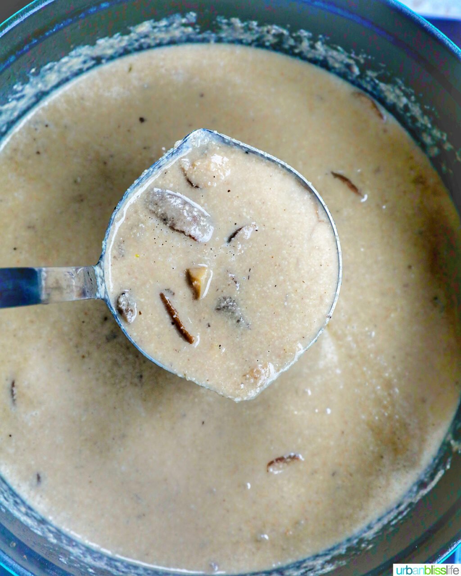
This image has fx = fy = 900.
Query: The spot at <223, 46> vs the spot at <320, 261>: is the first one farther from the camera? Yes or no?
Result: Yes.
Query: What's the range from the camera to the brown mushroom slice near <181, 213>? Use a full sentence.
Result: The camera is separated from the brown mushroom slice near <181, 213> by 30.7 centimetres.
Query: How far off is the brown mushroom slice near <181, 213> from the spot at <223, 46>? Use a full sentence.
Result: The 3D distance between the spot at <223, 46> and the brown mushroom slice near <181, 213> comes to 9.4 centimetres.
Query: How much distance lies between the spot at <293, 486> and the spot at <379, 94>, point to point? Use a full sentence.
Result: In the real scene, the spot at <293, 486> and the spot at <379, 94> are separated by 16.1 centimetres, point to point.
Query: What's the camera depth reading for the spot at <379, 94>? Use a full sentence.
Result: Judging by eye, the spot at <379, 94> is 36.5 centimetres from the camera.
